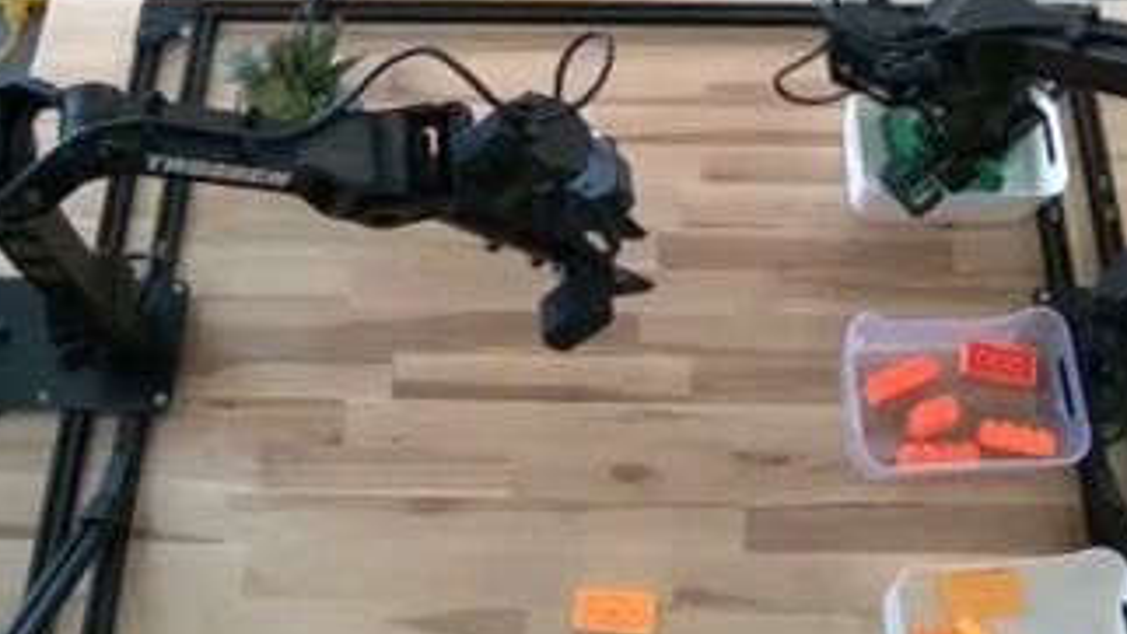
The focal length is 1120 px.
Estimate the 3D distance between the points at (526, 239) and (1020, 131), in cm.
44.5
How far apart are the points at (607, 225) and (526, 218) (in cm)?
12.3
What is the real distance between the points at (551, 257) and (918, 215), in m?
0.33
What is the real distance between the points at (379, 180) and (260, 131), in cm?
8.2
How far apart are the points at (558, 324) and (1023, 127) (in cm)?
44.6
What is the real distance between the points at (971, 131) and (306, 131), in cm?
51.9
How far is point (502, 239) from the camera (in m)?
0.83
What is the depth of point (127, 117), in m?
0.68
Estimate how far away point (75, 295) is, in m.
0.87
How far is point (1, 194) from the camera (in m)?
0.68
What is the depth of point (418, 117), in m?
0.78
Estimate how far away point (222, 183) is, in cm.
72.3
